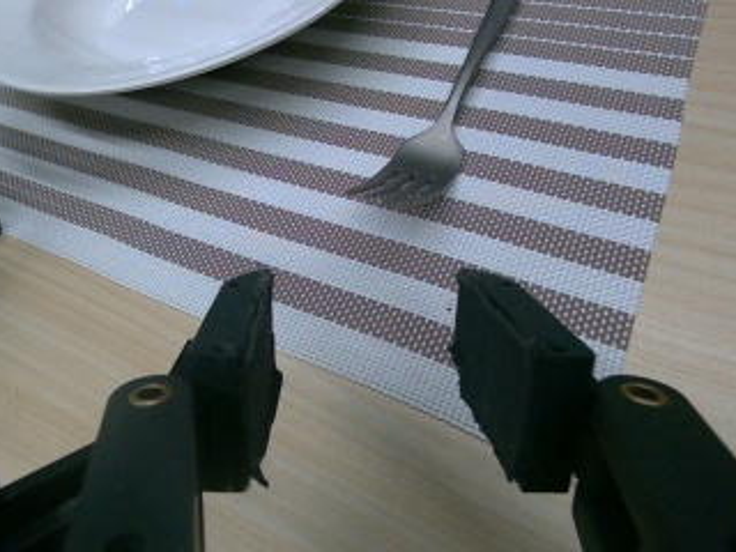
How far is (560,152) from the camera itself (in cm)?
17.8

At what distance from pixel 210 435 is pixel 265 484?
0.201ft

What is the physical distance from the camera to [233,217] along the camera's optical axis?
178 millimetres

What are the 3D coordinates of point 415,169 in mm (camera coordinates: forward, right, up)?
(176, 16, 37)

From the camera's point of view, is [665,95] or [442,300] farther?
[665,95]

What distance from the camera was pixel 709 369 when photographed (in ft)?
0.445

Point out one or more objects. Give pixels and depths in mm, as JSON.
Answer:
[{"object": "fork", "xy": [438, 132], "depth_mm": 185}, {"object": "white plate", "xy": [120, 44], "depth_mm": 232}]

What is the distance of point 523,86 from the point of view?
197 mm

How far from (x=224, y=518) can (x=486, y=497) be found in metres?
0.066

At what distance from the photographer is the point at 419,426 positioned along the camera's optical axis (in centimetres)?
13.4

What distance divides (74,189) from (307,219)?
0.335 feet

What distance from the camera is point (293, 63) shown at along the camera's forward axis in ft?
0.725

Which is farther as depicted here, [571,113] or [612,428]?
[571,113]

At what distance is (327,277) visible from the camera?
16.1cm

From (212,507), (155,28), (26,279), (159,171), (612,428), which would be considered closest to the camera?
(612,428)

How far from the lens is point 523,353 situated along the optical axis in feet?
0.248

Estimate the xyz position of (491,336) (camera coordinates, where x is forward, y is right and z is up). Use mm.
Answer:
(87, 20, -10)

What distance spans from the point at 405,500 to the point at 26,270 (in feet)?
0.514
